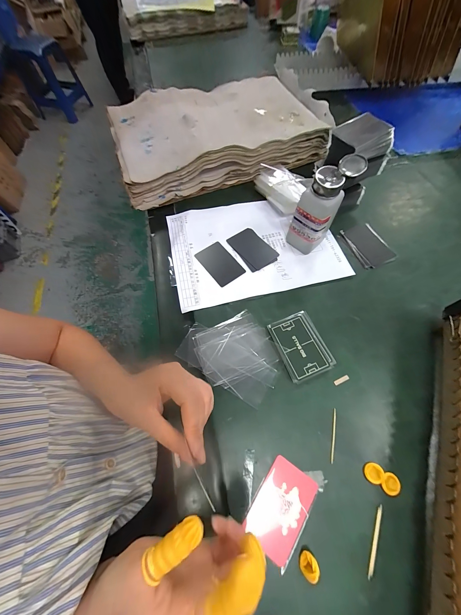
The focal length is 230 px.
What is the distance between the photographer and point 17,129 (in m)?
1.813

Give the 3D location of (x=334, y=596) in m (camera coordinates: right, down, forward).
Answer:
(0.103, 0.286, 0.226)

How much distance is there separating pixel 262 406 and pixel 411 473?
185 millimetres

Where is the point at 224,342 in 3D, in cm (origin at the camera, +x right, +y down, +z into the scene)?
(-0.9, 5.1, 33.8)

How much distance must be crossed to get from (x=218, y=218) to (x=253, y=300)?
0.638 feet

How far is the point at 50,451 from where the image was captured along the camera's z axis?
0.222 metres

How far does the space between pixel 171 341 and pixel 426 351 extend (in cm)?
37.8

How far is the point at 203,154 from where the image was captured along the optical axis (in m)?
0.410

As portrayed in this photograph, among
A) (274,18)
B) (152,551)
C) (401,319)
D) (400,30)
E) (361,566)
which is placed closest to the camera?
(152,551)

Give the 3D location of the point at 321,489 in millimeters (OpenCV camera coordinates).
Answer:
(106, 212, 266)

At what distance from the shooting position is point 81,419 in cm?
25.5

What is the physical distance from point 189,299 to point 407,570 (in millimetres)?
399

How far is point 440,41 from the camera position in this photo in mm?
541

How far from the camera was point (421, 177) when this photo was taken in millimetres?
498

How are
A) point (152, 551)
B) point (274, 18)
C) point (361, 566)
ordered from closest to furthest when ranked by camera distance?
point (152, 551) → point (361, 566) → point (274, 18)

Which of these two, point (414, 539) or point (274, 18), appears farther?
point (274, 18)

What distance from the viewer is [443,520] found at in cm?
22.6

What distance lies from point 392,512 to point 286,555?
0.412 ft

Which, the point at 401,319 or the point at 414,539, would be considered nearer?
the point at 414,539

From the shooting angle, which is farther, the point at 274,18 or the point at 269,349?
the point at 274,18

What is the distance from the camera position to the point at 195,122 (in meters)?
0.440

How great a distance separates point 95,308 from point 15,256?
0.626 m

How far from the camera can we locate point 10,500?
18.0cm
